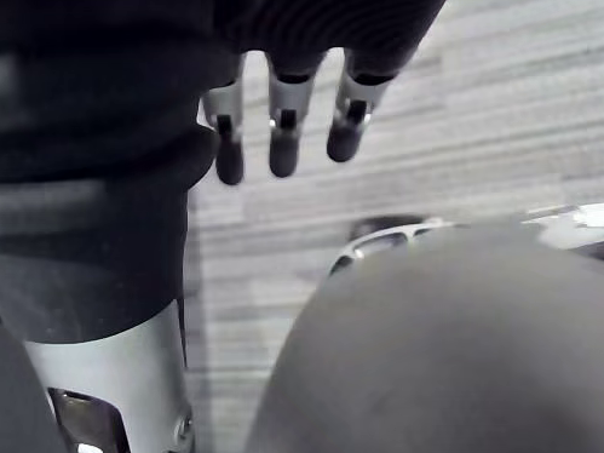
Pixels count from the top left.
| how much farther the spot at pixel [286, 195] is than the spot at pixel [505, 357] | 45.2 cm |
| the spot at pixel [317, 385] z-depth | 13.9 cm |
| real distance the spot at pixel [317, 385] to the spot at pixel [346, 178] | 45.9 cm |
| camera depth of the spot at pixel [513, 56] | 54.1 cm |
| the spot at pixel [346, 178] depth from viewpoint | 57.3 cm |
